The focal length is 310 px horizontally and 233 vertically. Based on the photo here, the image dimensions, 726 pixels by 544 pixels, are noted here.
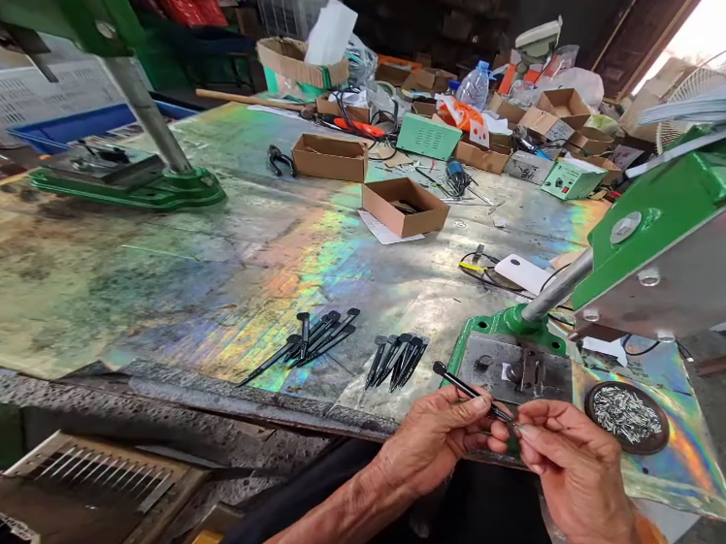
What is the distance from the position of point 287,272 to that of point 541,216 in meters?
0.626

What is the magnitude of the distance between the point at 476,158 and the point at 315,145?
0.419 metres

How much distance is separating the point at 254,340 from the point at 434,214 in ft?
1.399

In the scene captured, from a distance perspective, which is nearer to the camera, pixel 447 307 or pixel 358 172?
pixel 447 307

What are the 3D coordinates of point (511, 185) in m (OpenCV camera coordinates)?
(0.419, -0.333, 0.829)

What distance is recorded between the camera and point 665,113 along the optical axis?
6.13 inches

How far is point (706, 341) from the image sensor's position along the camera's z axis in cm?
98.9

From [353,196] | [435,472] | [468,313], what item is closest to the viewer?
[435,472]

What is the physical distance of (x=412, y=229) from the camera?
0.605 metres

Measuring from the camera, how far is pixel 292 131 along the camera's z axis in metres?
0.945

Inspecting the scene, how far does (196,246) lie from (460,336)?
18.46 inches

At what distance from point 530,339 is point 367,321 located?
0.249 m

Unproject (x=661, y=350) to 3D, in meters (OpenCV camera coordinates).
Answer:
(0.522, 0.184, 0.415)

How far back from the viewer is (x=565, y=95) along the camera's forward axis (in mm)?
959

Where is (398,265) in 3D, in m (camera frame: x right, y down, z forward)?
(0.066, -0.015, 0.565)

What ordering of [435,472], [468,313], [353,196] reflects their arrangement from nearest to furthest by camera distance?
[435,472] → [468,313] → [353,196]

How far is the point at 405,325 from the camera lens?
1.521 feet

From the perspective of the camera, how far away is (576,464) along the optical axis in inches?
6.33

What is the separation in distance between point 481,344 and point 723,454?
54.19 inches

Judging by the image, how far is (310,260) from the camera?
0.570m

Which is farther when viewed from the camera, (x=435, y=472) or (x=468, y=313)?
(x=468, y=313)

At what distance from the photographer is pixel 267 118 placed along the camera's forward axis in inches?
38.80
